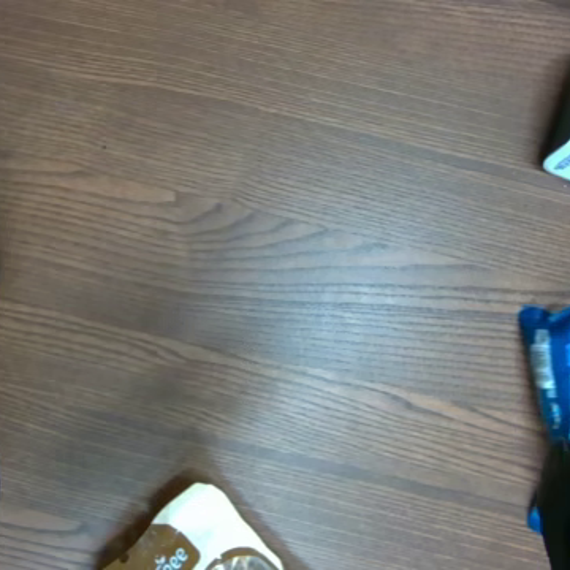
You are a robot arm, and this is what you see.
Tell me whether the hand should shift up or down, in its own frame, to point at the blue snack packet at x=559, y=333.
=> down
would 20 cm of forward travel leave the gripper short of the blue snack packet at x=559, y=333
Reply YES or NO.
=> YES
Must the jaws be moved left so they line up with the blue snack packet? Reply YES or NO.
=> NO
